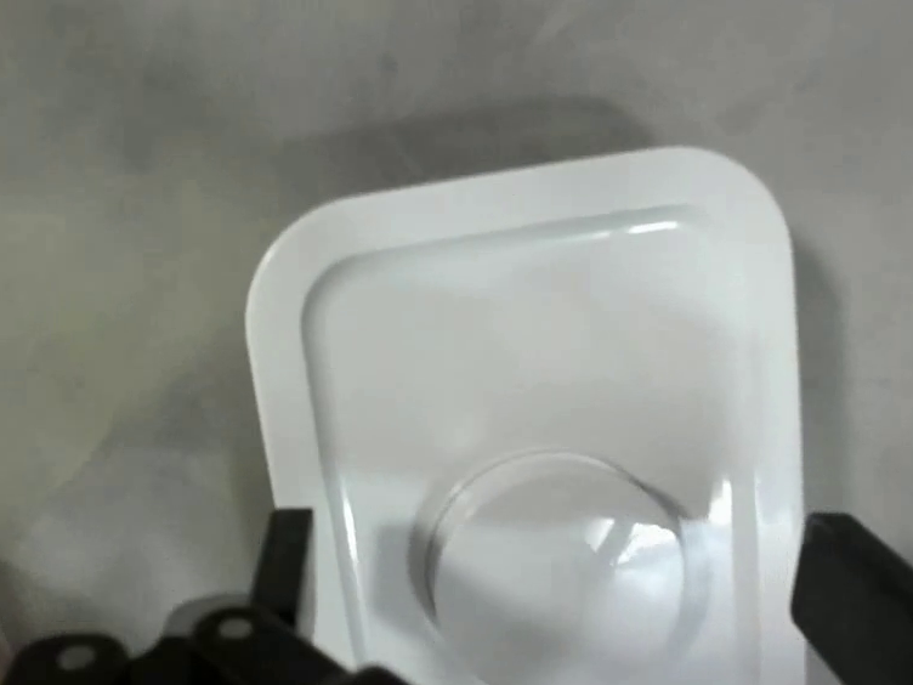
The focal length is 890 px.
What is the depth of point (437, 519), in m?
0.193
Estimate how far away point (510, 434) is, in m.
0.189
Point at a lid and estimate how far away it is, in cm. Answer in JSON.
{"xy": [522, 323], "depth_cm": 18.1}
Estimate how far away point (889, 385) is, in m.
0.210
